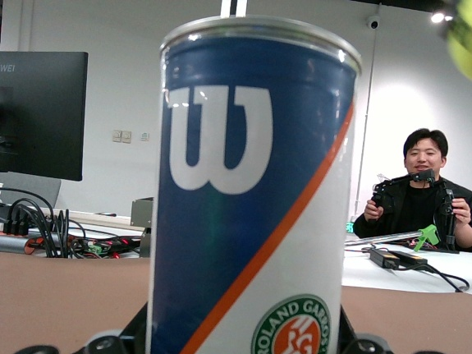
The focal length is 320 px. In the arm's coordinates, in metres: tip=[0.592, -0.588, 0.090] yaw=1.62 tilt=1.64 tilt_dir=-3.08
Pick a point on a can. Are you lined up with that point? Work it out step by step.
Can: at (250, 207)
Going straight down, the gripper lands: below the picture
Error right in the picture ≈ -0.001 m
Error up in the picture ≈ -0.072 m (measured in the arm's xy plane; from this camera angle, the point appears above the landing spot)
Picture right, in the arm's axes = (cos(yaw), sin(yaw)) = (cos(1.62), sin(1.62)) = (-0.049, 0.999)
Picture up, in the arm's axes = (-sin(yaw), cos(yaw)) = (-0.999, -0.049)
Move = error right × picture right + error up × picture up = -0.001 × (-0.049, 0.999) + (-0.072) × (-0.999, -0.049) = (0.072, 0.003) m
Goal = tip + move = (0.592, -0.588) + (0.072, 0.003) = (0.664, -0.585) m
Length of the move = √(0.072² + 0.003²) = 0.072 m
Lined up (within 0.02 m)? 0.072 ≥ 0.02, so no
